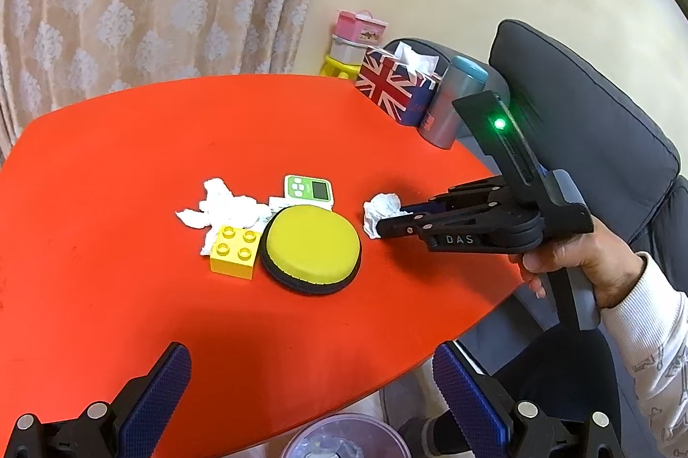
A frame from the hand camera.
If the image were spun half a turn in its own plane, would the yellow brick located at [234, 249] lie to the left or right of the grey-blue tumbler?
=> right
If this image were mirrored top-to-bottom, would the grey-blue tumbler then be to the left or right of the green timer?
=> right
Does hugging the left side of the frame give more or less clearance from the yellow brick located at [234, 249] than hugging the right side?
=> less
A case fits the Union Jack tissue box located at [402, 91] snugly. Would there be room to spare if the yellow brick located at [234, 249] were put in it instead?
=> yes
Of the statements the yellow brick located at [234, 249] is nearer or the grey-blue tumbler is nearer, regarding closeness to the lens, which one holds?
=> the yellow brick is nearer
